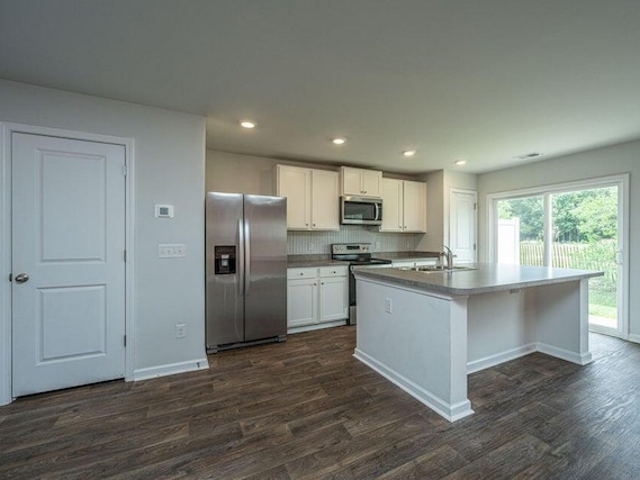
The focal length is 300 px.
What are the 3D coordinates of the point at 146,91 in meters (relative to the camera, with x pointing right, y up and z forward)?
(-1.35, 1.16, 2.38)

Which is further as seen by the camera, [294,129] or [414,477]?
[294,129]

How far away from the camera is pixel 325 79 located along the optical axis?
84.7 inches

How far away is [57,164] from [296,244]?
2.75m

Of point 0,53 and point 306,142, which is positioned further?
point 306,142

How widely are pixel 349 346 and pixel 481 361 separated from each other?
4.36 feet

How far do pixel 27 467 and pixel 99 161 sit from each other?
2.07 meters

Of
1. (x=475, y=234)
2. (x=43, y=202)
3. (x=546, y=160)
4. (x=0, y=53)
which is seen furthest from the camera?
(x=475, y=234)

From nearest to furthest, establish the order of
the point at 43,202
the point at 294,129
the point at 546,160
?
the point at 43,202
the point at 294,129
the point at 546,160

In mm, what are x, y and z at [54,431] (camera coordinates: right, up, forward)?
(-1682, -1216, 1953)

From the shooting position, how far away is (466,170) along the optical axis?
16.2 feet

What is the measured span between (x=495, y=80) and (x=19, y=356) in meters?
4.07

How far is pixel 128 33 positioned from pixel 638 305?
17.7 feet

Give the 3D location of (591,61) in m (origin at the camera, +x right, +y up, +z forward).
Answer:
(1.74, 1.15, 1.84)

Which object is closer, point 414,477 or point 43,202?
point 414,477

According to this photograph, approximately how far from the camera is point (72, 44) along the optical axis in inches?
71.9

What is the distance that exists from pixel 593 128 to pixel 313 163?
334cm

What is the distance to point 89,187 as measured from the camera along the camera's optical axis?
2489 millimetres

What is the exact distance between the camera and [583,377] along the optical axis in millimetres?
2496

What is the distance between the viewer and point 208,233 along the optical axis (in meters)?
3.11

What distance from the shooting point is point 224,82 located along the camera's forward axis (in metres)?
2.24

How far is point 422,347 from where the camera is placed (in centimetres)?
223

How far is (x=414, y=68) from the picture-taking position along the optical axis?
1.97m
